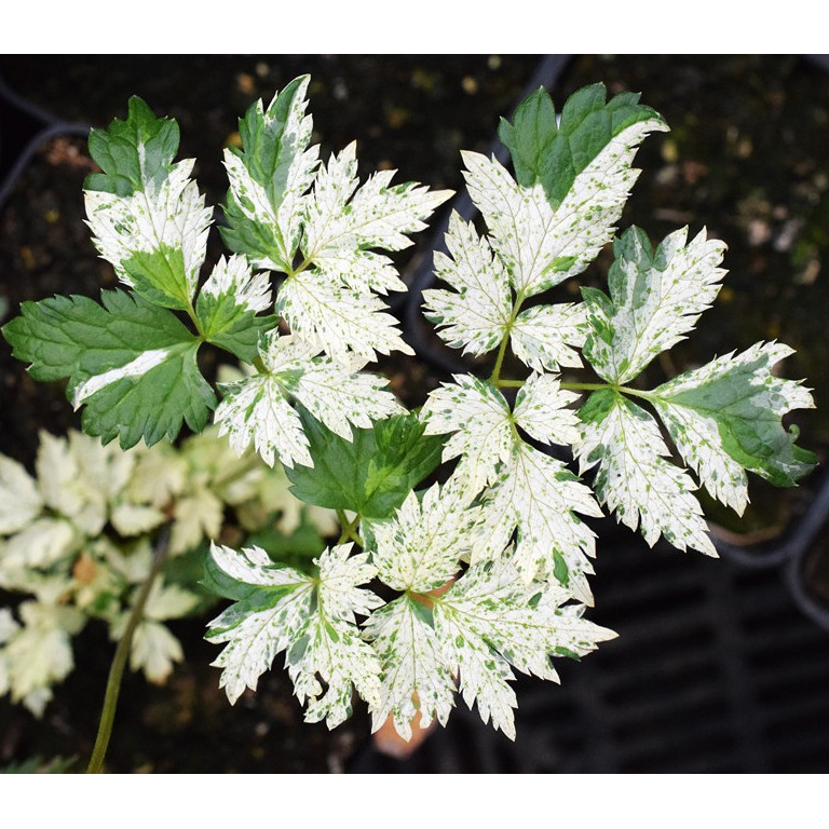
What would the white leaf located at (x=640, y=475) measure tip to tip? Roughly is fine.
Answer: 0.04 m
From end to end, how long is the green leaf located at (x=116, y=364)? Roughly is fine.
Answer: 0.04 m
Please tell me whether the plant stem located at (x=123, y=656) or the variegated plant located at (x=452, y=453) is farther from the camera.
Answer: the plant stem
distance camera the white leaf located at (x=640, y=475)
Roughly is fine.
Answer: 0.24 m
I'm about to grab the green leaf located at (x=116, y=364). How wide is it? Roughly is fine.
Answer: 0.03 m
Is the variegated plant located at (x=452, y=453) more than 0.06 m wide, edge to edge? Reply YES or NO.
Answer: YES
